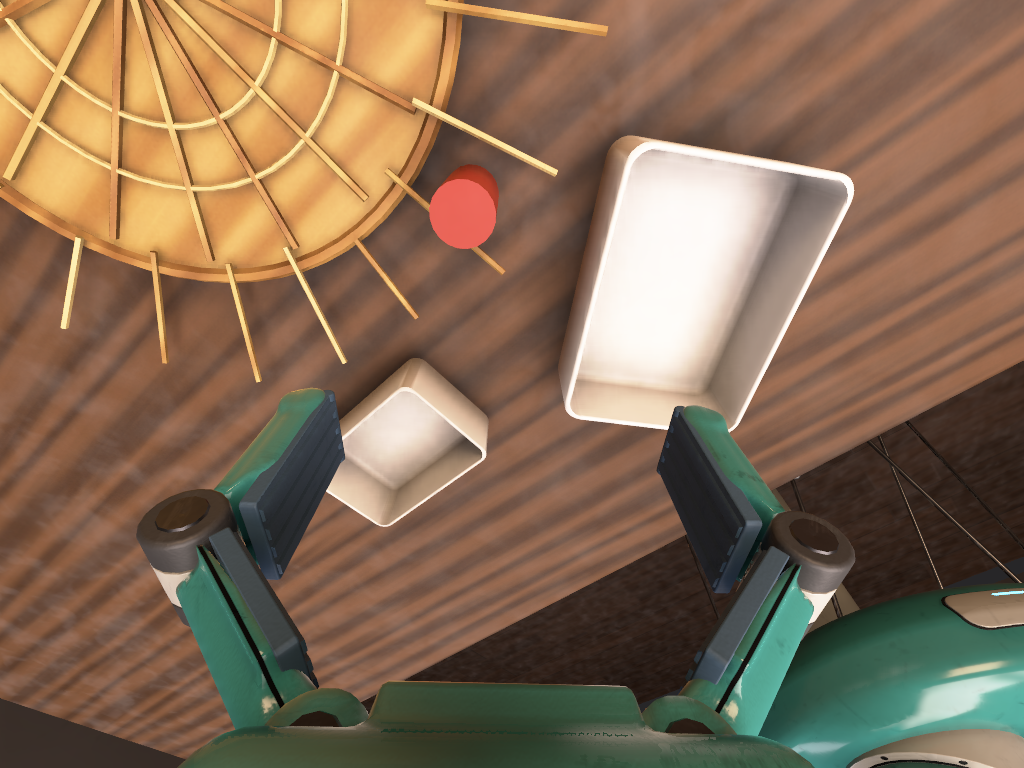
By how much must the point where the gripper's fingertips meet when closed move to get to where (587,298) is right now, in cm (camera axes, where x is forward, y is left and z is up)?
(15.4, -5.0, 6.8)

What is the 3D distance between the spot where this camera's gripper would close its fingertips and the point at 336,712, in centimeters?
8.4

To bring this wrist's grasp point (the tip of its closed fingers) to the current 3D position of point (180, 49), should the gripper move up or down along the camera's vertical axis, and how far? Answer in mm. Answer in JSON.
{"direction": "up", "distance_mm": 197}

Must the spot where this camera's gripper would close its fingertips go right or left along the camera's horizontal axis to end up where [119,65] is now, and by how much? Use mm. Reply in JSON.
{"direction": "left", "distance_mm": 216}

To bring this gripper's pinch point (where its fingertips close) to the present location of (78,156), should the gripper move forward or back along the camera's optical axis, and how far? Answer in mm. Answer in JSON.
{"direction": "forward", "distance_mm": 143}

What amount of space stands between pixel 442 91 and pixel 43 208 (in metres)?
0.272

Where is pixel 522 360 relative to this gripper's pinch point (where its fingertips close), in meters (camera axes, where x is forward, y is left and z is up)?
(0.234, -0.011, 0.033)

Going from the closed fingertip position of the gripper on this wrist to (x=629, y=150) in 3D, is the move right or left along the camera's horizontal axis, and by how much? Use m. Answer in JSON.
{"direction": "right", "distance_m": 0.065}

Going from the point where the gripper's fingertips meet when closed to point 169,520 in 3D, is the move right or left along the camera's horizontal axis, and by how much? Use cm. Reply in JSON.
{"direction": "left", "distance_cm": 6.1}

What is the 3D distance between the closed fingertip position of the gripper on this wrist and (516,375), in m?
0.243

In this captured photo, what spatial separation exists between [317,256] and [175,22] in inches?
5.31

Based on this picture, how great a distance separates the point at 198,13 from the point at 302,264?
0.449 feet

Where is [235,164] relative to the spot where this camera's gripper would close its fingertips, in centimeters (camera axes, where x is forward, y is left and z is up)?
(14.5, 16.9, 15.0)

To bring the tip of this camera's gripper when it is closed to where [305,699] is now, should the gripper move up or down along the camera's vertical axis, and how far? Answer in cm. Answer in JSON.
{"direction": "down", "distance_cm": 2.8}

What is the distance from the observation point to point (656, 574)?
5.529 feet

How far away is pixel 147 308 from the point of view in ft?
1.133

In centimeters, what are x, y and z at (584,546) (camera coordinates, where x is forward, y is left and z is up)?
(48.9, -7.8, -17.5)

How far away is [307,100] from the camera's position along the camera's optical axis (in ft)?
0.865

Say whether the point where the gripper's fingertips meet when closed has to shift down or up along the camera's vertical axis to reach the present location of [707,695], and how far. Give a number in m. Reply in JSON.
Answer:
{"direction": "down", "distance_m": 0.035}

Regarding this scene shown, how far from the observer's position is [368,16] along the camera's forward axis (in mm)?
244
